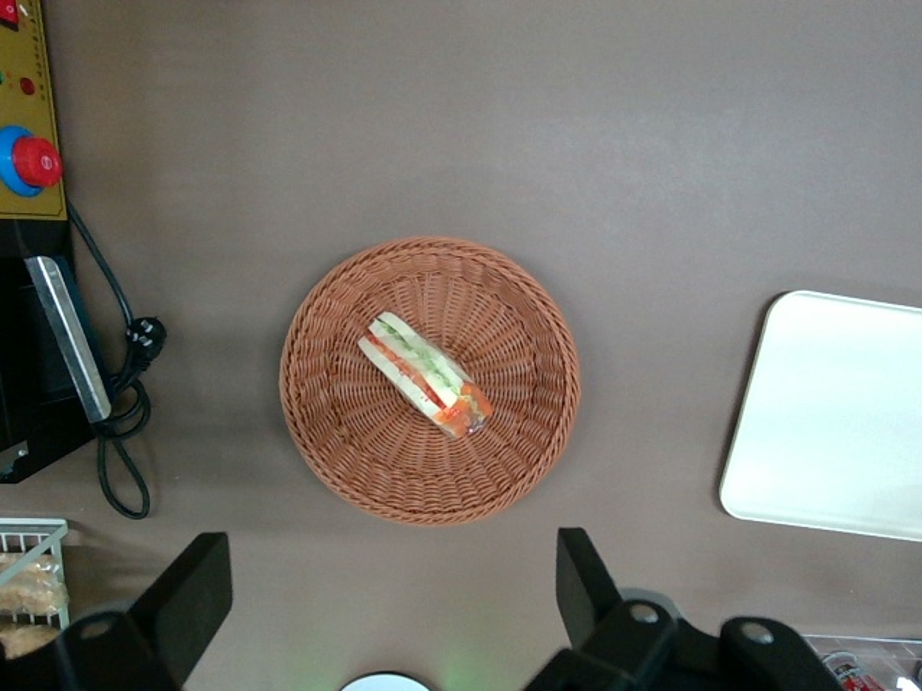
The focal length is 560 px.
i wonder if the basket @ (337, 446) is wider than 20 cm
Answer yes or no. Yes
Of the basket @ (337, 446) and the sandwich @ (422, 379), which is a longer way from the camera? Looks like the basket.
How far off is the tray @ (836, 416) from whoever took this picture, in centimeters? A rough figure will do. Approximately 62 cm.
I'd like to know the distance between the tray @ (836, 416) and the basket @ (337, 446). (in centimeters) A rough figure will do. Close to 55 cm.
